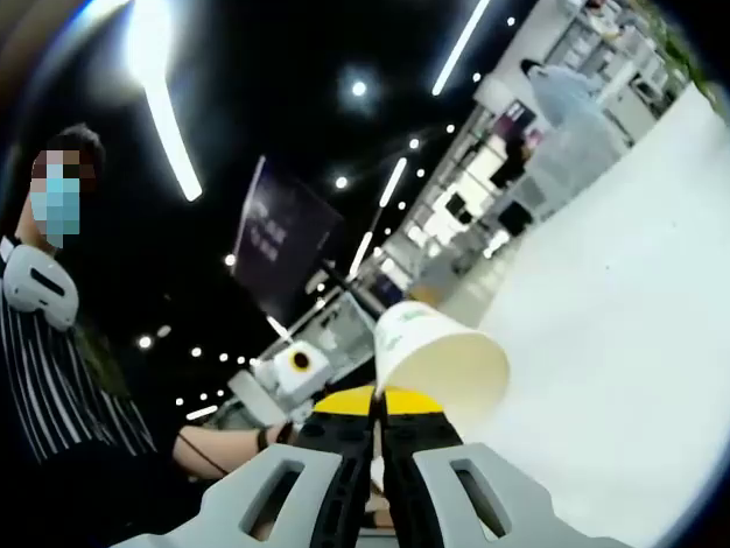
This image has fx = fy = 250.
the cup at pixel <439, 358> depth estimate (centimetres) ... 9.9
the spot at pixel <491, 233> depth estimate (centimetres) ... 483.0
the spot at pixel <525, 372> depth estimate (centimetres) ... 38.4
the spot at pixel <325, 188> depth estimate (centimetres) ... 345.7
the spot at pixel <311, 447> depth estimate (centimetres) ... 6.1
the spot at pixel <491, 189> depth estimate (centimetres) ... 481.9
